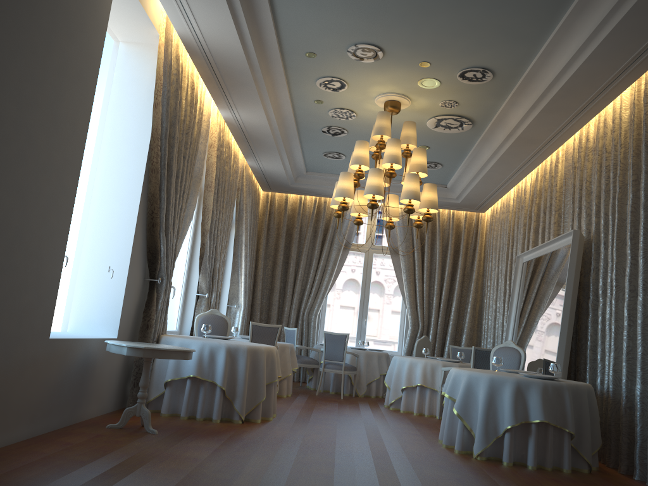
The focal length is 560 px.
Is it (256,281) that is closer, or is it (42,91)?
(42,91)

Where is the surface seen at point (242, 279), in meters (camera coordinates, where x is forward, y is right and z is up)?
(10.92, -1.60, -0.71)

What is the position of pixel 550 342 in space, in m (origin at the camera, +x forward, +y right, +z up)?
(7.09, 2.87, -1.25)

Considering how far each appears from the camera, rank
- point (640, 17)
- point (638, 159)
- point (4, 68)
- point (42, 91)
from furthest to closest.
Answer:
1. point (638, 159)
2. point (640, 17)
3. point (42, 91)
4. point (4, 68)

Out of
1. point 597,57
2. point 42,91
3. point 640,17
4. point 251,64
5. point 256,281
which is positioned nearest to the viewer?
point 42,91

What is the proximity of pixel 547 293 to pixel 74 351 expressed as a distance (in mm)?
5815

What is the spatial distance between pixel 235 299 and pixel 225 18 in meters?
6.48

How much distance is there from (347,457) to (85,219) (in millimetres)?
3685

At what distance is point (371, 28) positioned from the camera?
19.8ft

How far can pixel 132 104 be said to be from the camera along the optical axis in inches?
246

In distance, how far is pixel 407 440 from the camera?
613 cm

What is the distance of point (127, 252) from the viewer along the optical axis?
598 centimetres

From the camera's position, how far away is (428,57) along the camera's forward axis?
6496 millimetres

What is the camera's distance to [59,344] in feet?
15.3

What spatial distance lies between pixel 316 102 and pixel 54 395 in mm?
5215

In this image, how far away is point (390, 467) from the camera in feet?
15.4

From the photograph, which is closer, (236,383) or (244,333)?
(236,383)

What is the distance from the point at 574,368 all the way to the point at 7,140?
21.7 ft

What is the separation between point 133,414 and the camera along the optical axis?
5145 millimetres

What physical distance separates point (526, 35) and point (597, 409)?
12.9 feet

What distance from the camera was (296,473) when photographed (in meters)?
4.17

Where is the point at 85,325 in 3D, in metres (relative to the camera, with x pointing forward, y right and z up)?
(5.86, -2.50, -0.86)

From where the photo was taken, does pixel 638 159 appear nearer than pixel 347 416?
Yes
